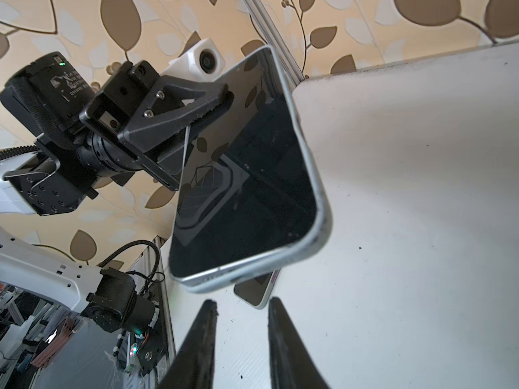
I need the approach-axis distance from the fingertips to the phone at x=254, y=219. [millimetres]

About 9 millimetres.

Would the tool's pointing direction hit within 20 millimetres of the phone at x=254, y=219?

No.

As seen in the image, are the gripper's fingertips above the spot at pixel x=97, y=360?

Yes.

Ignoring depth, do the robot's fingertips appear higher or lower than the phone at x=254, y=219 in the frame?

Lower.

